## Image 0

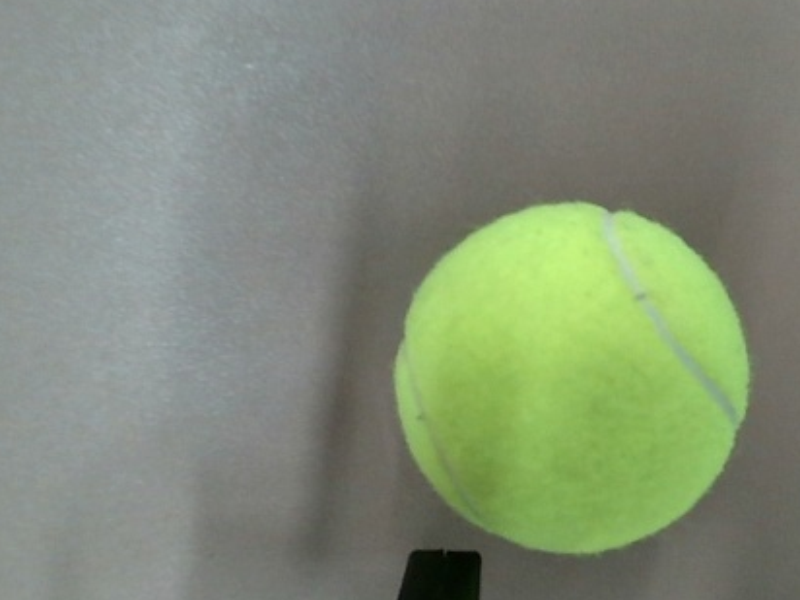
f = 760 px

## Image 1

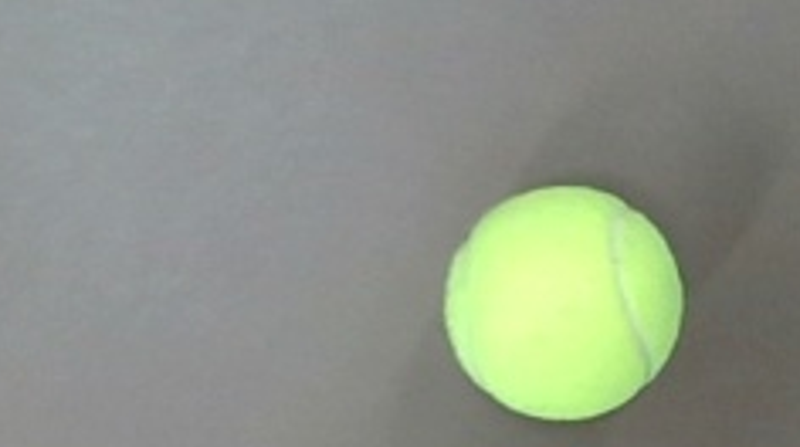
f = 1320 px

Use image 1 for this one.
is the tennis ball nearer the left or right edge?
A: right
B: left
A
